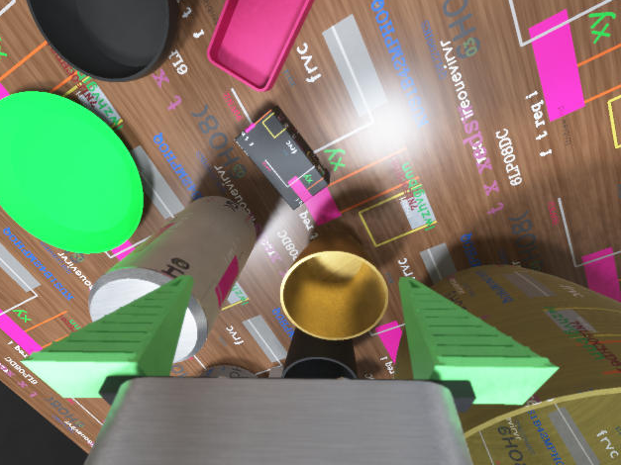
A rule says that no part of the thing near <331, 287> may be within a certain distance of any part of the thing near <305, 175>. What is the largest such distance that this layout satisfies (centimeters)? 3.0cm
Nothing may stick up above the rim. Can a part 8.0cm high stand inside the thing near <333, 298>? no
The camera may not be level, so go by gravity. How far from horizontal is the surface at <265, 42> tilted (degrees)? 0°
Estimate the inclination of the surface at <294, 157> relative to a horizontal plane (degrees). 0°
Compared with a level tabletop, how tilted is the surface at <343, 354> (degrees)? 87°
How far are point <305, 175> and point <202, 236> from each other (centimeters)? 8.0cm
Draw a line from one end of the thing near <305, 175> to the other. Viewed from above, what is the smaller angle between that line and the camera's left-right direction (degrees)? 52°
